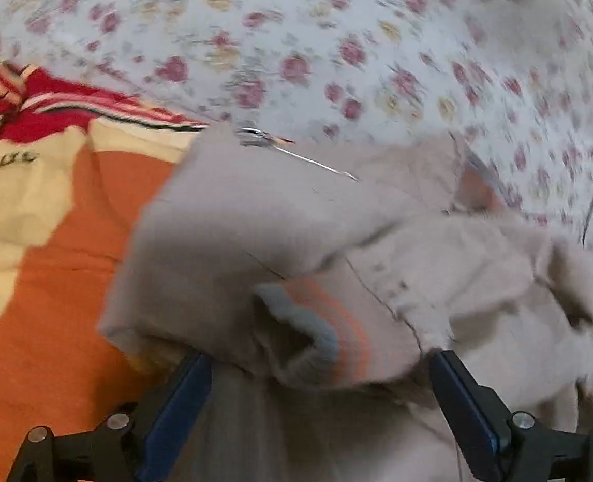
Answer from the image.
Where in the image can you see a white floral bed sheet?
<337, 33>

